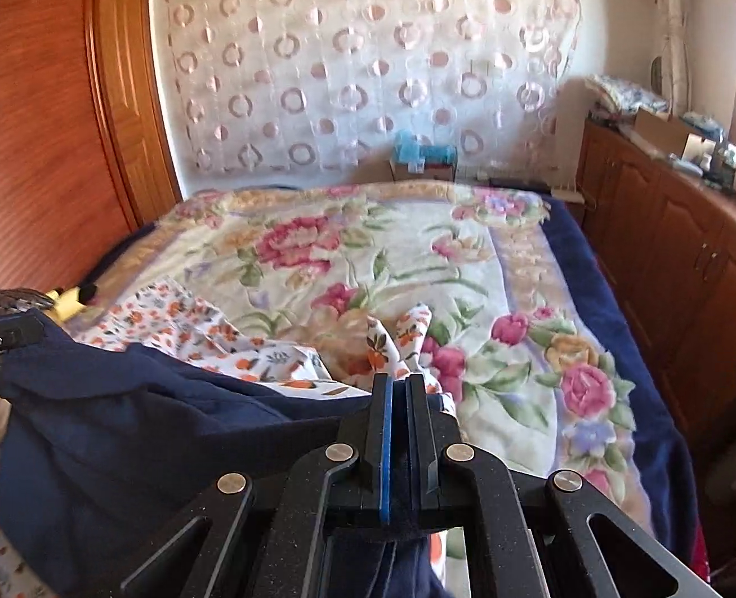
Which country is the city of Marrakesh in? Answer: Morocco
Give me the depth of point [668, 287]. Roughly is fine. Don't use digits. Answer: Ninety-one centimetres.
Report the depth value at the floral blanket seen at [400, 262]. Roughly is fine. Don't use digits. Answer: Eighty-three centimetres.
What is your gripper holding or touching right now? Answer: Navy blue fabric
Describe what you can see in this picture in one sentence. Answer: My black gripper is over a bed with a floral blanket, where a navy blue garment and some white fabric with an orange print are lying, with wooden cabinets along the right and a circle-patterned curtain at the back.
